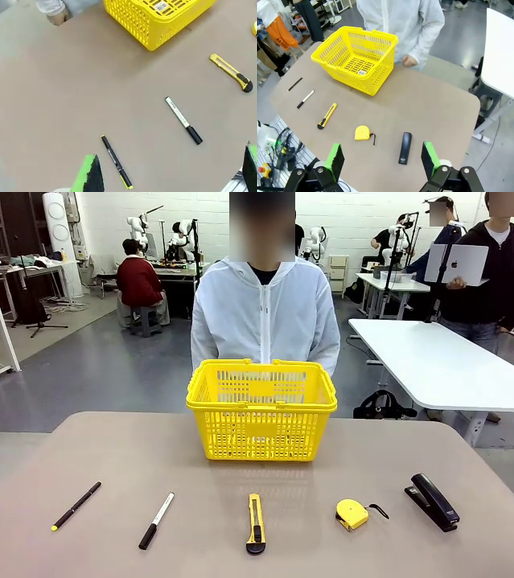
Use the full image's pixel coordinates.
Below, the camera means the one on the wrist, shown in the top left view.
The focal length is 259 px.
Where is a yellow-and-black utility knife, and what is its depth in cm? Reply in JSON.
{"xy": [231, 72], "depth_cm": 69.5}
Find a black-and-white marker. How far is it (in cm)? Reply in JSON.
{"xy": [184, 121], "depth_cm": 61.4}
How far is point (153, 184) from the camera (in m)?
0.550
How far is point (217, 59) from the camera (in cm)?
70.7
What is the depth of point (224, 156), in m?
0.603
